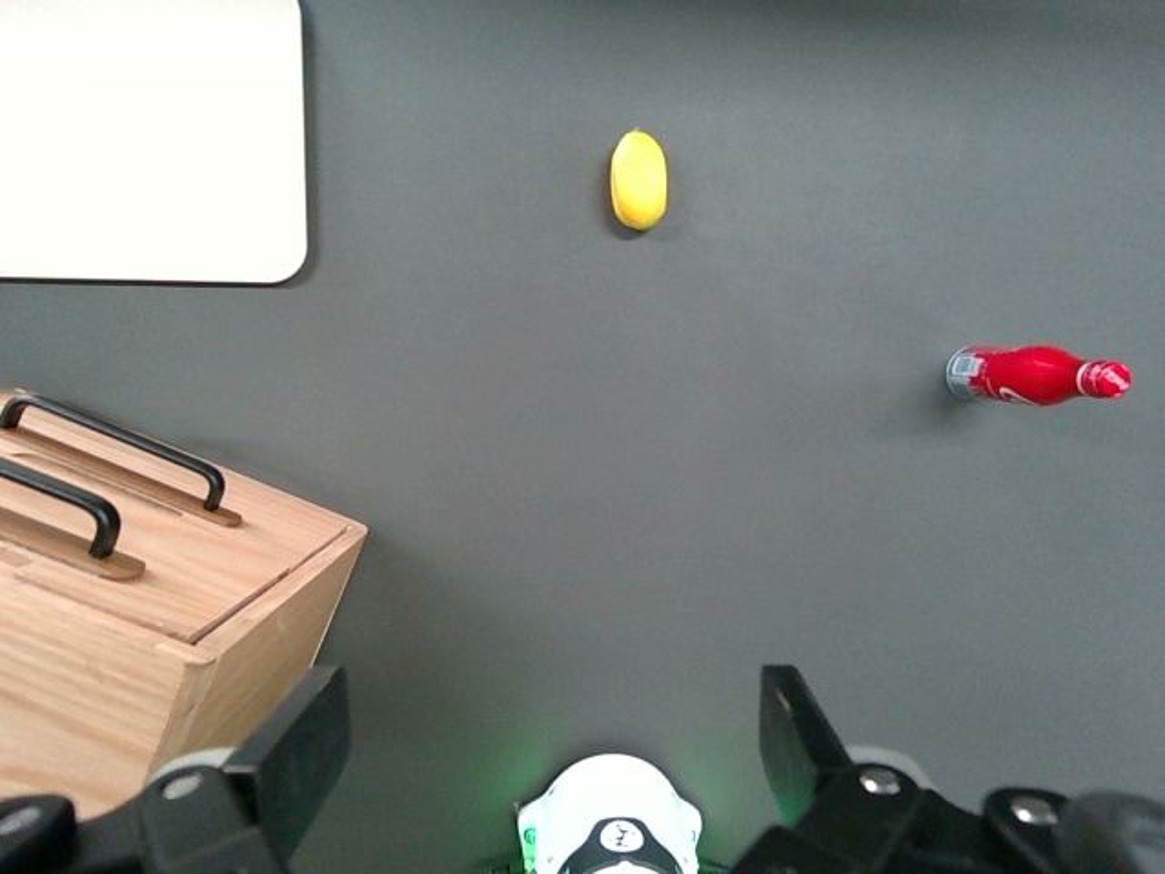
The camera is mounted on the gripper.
The straight-line distance between the wooden two-drawer cabinet at (x=148, y=601) and the cream-white tray at (x=148, y=139) is 0.445 metres.
A gripper closing on the coke bottle needs an opening of about 0.048 metres.
In terms of distance to the camera, between the coke bottle and the wooden two-drawer cabinet the larger belongs to the coke bottle.
